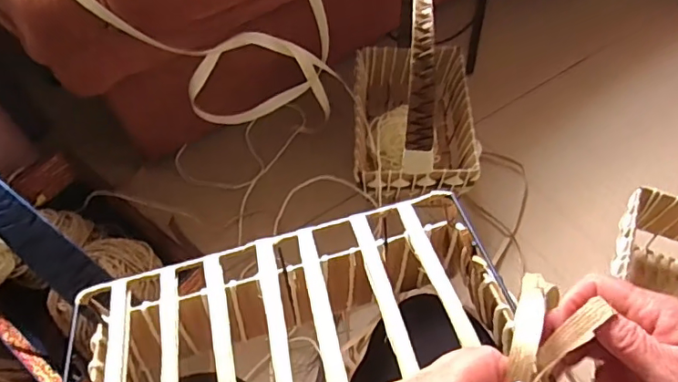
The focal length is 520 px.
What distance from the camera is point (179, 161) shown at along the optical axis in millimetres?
1208

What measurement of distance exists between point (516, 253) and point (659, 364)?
764mm

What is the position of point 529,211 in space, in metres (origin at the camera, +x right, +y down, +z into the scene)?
(0.401, 0.044, 1.073)

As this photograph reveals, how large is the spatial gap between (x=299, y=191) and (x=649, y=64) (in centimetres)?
101.9

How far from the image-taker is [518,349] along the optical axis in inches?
10.18

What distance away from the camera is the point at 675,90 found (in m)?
1.307

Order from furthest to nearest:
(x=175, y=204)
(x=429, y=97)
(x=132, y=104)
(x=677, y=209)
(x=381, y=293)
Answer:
(x=175, y=204) > (x=132, y=104) > (x=677, y=209) > (x=429, y=97) > (x=381, y=293)

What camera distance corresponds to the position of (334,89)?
1.200m

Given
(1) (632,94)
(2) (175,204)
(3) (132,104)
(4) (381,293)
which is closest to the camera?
(4) (381,293)

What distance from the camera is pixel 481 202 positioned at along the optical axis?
109.9 centimetres

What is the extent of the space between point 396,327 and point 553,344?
9.7cm

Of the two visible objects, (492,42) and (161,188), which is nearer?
(161,188)

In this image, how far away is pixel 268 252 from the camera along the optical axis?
394 mm

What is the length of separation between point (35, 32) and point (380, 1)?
0.717 meters

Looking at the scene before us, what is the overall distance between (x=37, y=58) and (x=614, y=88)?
1.247 metres

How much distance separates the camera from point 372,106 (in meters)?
1.244

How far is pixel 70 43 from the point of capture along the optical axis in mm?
780

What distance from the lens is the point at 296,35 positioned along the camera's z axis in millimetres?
1034

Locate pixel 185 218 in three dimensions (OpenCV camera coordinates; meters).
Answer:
(-0.311, 0.056, 1.088)

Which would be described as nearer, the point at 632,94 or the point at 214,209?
the point at 214,209

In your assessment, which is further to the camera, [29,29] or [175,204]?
[175,204]

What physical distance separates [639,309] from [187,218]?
36.57 inches

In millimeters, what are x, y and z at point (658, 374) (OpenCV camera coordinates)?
(172, 98, 270)
